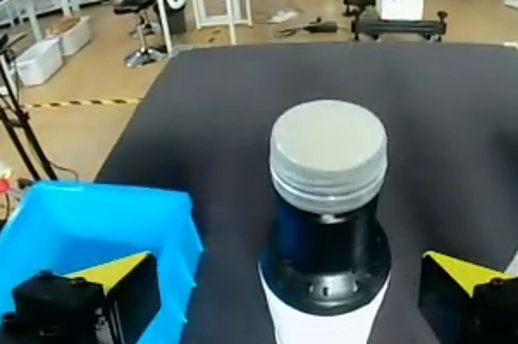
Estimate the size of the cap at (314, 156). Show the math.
Real size ≈ 3.7 cm
Endpoints: (271, 156), (386, 156)
Apparent size = 386 - 271 = 115 px
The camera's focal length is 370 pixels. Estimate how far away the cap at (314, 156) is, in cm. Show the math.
Depth = focal length × real size / apparent size = 370 × 3.7 / 115 = 11.9 cm
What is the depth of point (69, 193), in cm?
27.0
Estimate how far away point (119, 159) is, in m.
0.406
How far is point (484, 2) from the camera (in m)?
3.226
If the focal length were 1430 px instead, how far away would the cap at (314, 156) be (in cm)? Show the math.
Depth = focal length × real size / apparent size = 1430 × 3.7 / 115 = 46.0 cm
